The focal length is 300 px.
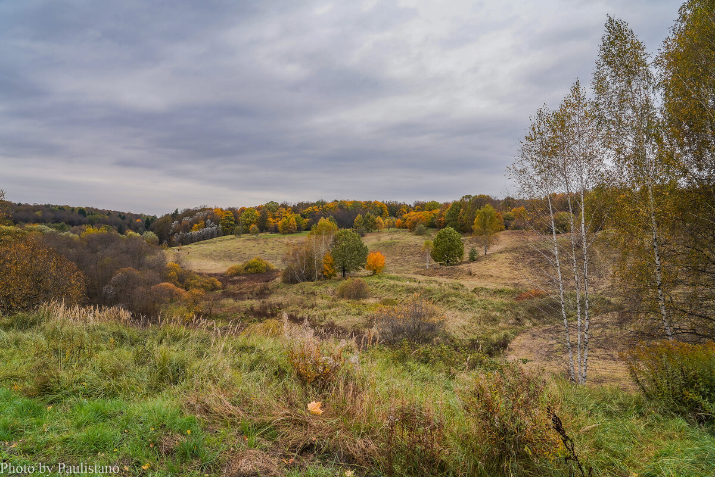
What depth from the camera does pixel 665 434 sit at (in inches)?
151

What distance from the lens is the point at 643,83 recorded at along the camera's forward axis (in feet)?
32.7

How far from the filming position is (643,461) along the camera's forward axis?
3.05 metres

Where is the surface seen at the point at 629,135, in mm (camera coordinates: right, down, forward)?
(8936, -3387, 10008)

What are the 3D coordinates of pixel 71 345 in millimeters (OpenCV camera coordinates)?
(-5309, 1982, 5660)

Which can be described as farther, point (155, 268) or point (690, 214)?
point (155, 268)

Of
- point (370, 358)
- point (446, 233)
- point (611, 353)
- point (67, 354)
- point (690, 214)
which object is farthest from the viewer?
point (446, 233)

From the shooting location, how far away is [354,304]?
28.2 m

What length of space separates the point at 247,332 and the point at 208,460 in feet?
18.8

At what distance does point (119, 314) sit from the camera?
837 centimetres

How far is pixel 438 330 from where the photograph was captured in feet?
50.9

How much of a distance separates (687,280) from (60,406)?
573 inches

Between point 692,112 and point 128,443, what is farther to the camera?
point 692,112

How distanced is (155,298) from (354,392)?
78.1ft

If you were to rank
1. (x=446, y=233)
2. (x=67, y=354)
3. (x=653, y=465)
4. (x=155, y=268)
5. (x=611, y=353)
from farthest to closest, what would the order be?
(x=446, y=233)
(x=155, y=268)
(x=611, y=353)
(x=67, y=354)
(x=653, y=465)

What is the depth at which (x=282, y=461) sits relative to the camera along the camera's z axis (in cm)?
293

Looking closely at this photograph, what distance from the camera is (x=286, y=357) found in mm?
5234

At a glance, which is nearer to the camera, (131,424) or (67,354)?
(131,424)

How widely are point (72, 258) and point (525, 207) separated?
33.4m

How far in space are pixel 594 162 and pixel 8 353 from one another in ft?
50.7

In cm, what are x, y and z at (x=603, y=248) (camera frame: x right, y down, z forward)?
(879, 34, 1087)

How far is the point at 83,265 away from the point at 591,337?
114ft

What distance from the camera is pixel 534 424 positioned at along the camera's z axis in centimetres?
279
